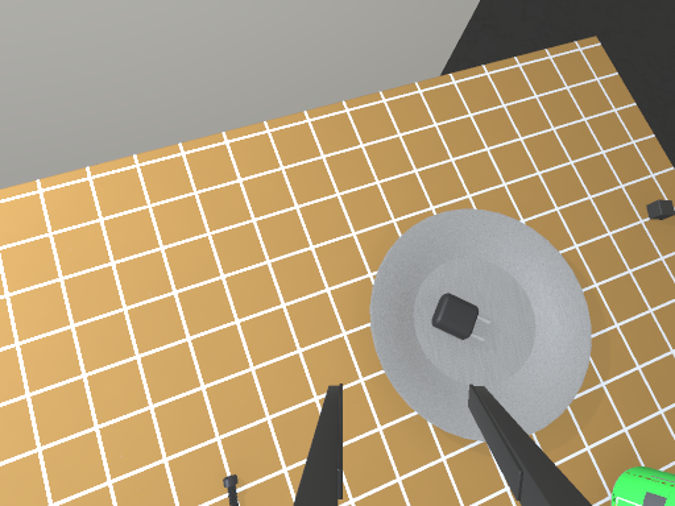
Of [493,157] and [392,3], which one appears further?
[392,3]

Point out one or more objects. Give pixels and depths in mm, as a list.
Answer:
- plug [456, 316]: 425 mm
- plate [508, 294]: 463 mm
- cube [661, 210]: 499 mm
- bolt [231, 489]: 377 mm

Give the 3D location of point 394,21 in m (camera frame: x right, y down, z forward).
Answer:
(0.100, -0.403, 0.757)

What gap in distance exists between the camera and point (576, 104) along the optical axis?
54.8cm

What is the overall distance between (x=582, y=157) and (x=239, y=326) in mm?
447

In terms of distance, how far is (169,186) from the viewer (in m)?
0.452

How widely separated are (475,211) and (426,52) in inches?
21.72

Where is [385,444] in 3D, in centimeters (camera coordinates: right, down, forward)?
(4.6, 18.2, 41.1)

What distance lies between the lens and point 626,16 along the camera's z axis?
1.783 meters

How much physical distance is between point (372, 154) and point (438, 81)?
0.135 metres

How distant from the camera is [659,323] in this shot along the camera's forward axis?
0.481 m

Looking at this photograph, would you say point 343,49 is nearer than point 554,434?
No

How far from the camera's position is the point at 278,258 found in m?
0.446

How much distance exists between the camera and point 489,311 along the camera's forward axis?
456 millimetres

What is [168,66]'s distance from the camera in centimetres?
66.4

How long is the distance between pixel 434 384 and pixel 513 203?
8.92 inches

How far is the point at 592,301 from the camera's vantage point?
47.8 centimetres
